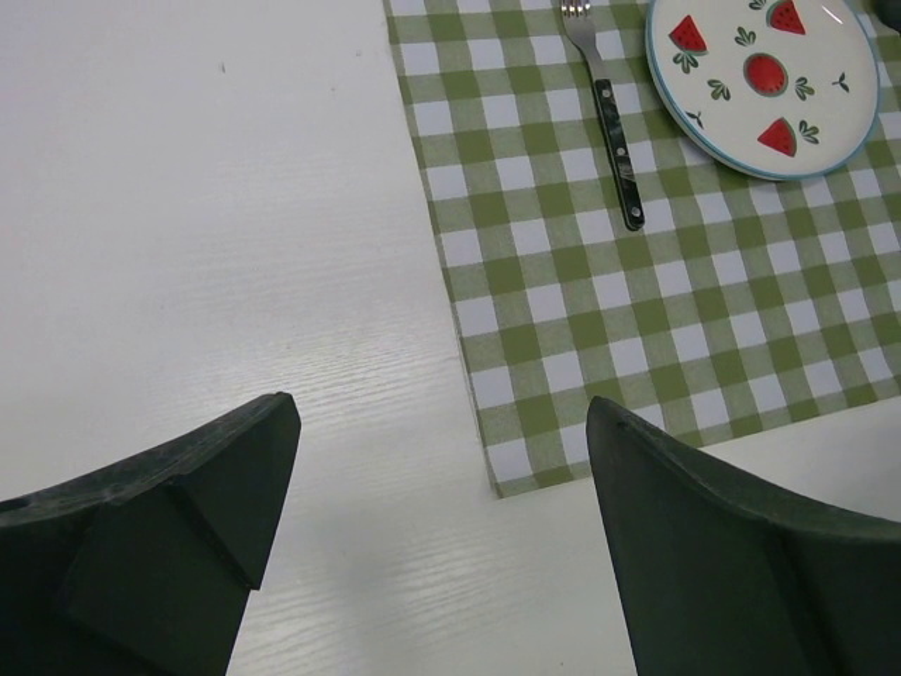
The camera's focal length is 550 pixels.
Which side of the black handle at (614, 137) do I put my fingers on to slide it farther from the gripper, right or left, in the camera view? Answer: Left.
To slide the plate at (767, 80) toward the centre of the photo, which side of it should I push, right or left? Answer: Right.
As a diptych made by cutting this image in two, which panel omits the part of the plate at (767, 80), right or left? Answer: Left.
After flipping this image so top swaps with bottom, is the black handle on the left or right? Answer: Right.
